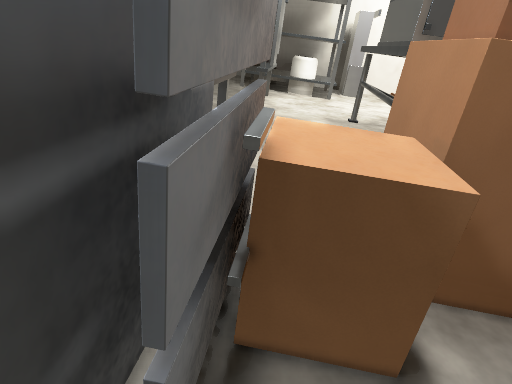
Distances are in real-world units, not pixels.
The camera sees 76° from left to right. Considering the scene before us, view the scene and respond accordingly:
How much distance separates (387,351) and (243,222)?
21.27 inches

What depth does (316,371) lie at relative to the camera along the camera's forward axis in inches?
34.30

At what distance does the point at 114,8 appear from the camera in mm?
478

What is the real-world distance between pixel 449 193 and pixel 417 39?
2194mm

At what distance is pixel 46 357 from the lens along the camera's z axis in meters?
0.462

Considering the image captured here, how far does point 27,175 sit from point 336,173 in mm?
522

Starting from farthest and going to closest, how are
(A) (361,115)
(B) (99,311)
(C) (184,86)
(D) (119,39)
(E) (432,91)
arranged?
(A) (361,115) > (E) (432,91) > (B) (99,311) > (D) (119,39) > (C) (184,86)

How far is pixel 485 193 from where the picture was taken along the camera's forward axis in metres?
0.995

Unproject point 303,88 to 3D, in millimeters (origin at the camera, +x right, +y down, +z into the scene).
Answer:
(816, -1779, 5650)

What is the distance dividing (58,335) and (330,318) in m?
0.603

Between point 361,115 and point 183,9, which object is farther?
point 361,115

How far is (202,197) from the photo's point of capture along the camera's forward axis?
447 mm

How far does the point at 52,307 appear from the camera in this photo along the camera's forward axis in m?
0.456

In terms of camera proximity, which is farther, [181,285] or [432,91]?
[432,91]

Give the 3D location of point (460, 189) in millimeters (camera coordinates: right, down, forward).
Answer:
(414, -5, 666)

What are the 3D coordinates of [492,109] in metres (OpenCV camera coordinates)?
(0.647, -0.226, 0.900)

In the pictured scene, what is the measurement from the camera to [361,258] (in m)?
0.749

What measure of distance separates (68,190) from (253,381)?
65.7 centimetres

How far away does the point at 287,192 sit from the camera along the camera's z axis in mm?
709

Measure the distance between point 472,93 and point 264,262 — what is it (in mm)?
722

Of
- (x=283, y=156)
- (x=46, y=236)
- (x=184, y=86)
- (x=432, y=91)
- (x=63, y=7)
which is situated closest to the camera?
(x=184, y=86)

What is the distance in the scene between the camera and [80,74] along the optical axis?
429 mm

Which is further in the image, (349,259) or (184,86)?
(349,259)
